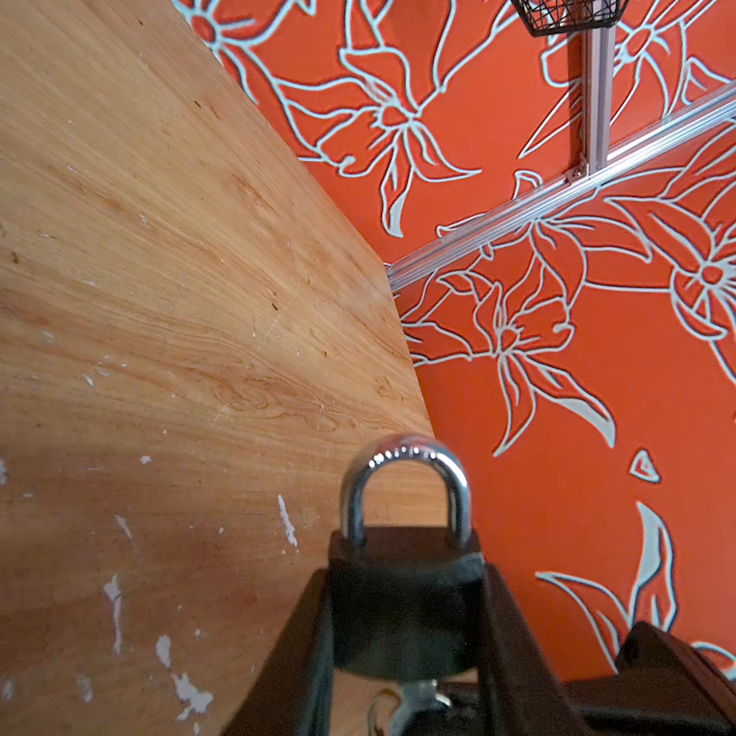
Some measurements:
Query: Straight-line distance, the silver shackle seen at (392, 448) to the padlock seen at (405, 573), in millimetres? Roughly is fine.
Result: Close to 23mm.
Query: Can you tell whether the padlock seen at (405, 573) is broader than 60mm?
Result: No.
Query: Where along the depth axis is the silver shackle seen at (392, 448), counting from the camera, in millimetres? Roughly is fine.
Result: Looks like 80mm.
